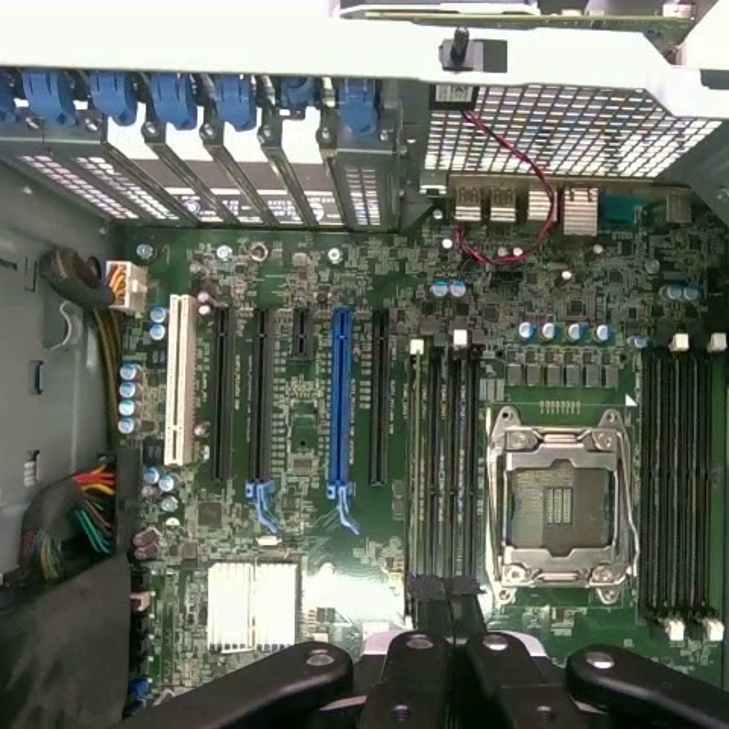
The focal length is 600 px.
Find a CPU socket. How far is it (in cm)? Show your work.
Position in the image: (559, 501)
Edges: (563, 427), (563, 585)
Size in the image = 585 − 427 = 158 px
Actual size ≈ 8.2 cm
Depth = focal length × actual size ÷ size in the image = 600 × 8.2 ÷ 158 = 31.1 cm
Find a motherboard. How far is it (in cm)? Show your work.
Position in the image: (360, 413)
Edges: (145, 454), (723, 441)
Size in the image = √((723 − 145)² + (454 − 441)²) = 578 px
Actual size ≈ 30.6 cm
Depth = focal length × actual size ÷ size in the image = 600 × 30.6 ÷ 578 = 31.8 cm
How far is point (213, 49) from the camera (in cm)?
16.7
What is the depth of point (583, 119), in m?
0.225
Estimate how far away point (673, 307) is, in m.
0.323
